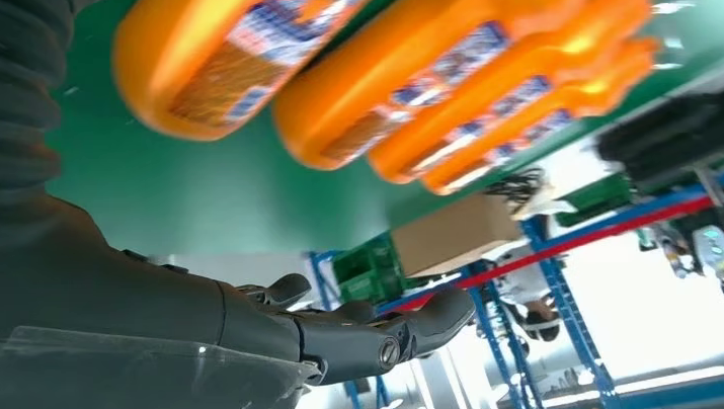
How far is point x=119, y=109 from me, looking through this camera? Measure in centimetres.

Point x=119, y=109 sits about 32.5 centimetres away.

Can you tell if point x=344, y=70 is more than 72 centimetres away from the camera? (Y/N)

N

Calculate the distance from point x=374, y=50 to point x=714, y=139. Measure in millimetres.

Just about 759 millimetres.

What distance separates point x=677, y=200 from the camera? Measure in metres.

Somewhere near 1.885 metres.

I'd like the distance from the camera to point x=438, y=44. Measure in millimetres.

Point x=438, y=44 sits about 275 millimetres away.

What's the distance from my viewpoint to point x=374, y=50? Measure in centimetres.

Roughly 28.9 centimetres.

